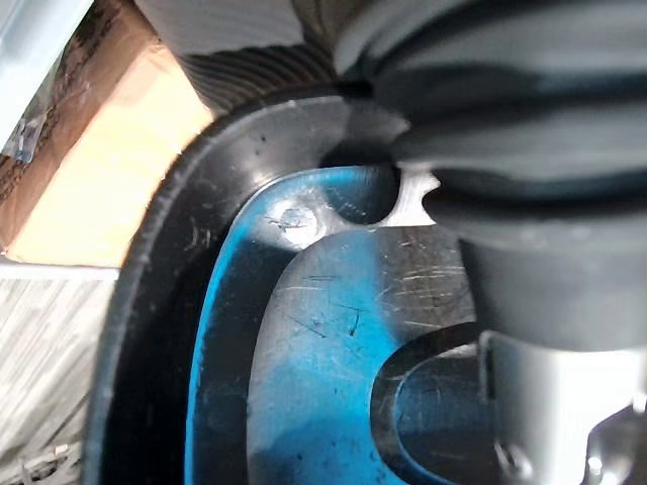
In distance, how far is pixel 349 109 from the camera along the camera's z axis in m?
0.084

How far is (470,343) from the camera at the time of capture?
4.01 inches

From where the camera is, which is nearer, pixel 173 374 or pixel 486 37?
pixel 486 37

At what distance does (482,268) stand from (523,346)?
0.017 metres

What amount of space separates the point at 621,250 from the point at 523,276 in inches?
0.56

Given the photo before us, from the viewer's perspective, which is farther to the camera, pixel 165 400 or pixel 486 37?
pixel 165 400

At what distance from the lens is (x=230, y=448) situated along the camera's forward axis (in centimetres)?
9.2

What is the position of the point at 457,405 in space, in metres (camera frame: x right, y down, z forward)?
(0.041, 0.049, 0.100)

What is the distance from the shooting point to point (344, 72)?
70mm

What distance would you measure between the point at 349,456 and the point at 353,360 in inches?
1.12

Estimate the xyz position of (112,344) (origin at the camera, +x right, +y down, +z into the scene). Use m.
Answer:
(-0.052, 0.021, 0.072)

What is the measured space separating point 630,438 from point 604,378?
0.031 meters

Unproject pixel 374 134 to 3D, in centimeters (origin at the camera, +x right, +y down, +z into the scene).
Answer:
(1.2, -3.5, 8.9)

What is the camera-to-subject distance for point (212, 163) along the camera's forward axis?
0.284ft

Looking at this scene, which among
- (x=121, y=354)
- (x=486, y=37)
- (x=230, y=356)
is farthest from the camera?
(x=230, y=356)

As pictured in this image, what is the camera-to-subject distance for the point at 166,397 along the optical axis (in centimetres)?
7.5

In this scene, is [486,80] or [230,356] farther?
[230,356]

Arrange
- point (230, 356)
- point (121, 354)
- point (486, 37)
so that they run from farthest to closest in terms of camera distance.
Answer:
point (230, 356), point (121, 354), point (486, 37)

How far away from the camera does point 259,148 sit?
0.302ft

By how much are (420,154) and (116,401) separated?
0.082m

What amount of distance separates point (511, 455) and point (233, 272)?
9.1 centimetres

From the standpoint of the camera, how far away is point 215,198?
9.0 centimetres

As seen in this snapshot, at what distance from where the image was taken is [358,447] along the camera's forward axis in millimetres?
97
